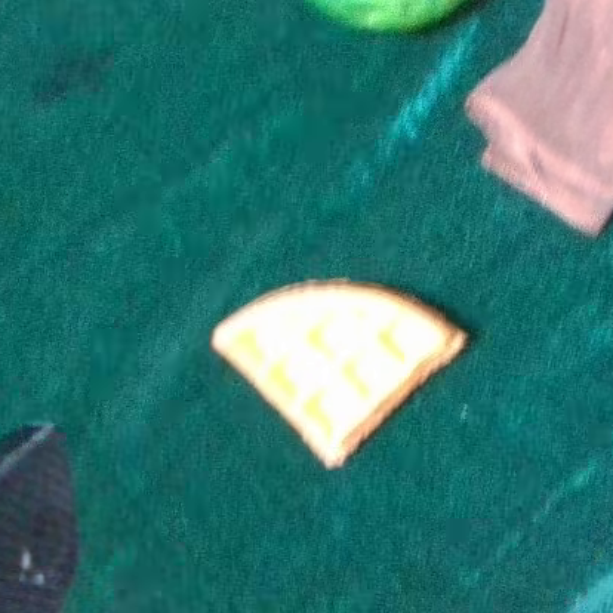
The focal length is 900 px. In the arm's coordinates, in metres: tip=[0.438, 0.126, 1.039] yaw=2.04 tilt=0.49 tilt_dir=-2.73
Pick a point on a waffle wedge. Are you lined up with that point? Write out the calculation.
Waffle wedge: pixel (339, 362)
Where the gripper would land: (393, 382)
Gap right in the image ≈ -0.025 m
Gap up in the image ≈ 0.010 m
Image right, in the arm's axes = (cos(yaw), sin(yaw)) = (cos(2.04), sin(2.04)) = (-0.452, 0.892)
Image up, in the arm's axes = (-sin(yaw), cos(yaw)) = (-0.892, -0.452)
Move = gap right × image right + gap up × image up = -0.025 × (-0.452, 0.892) + 0.010 × (-0.892, -0.452) = (0.002, -0.027) m
New position = tip + move = (0.438, 0.126) + (0.002, -0.027) = (0.440, 0.099) m
Distance to move = √(0.002² + (-0.027)²) = 0.027 m
Lined up (within 0.02 m)? 0.027 ≥ 0.02, so no
